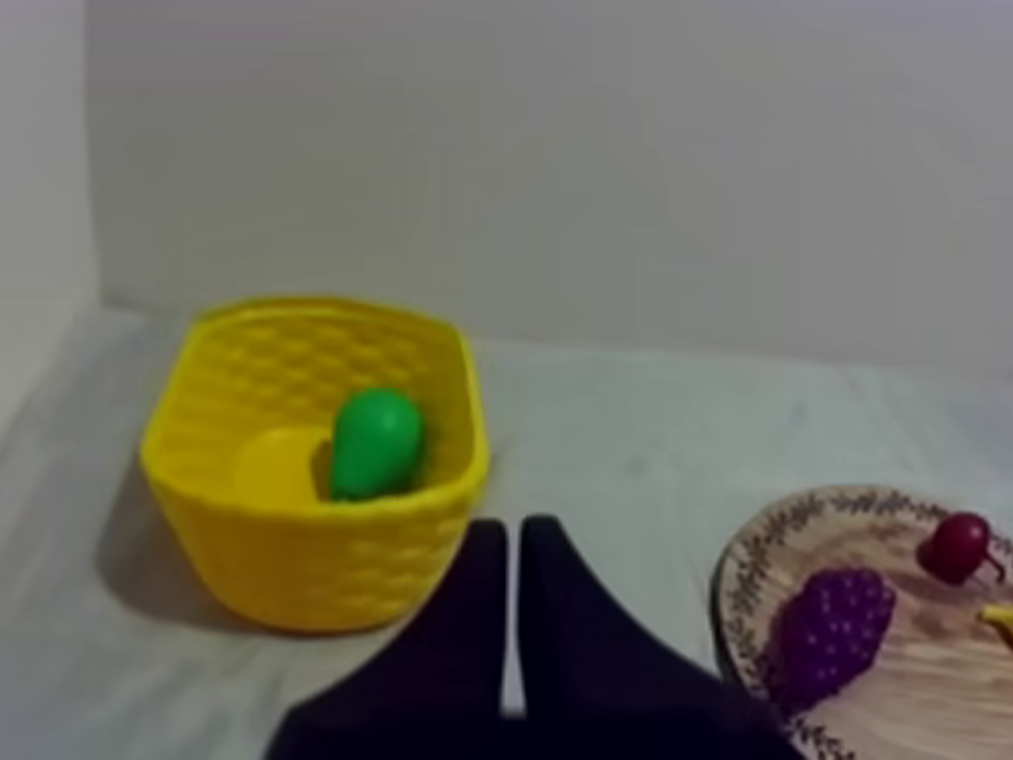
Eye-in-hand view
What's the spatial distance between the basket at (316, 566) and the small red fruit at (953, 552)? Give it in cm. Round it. Around 46 cm
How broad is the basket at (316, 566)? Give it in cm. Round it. Around 18 cm
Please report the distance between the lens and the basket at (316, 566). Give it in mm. Around 387 mm
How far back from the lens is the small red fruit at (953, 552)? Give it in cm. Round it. Around 51 cm
